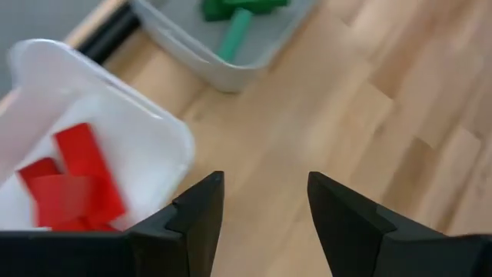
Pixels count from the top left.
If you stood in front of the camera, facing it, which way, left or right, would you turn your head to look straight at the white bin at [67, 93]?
Right.
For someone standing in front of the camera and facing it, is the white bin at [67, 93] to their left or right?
Right.
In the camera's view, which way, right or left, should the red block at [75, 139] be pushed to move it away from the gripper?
Left.
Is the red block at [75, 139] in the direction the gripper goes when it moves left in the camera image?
Yes.
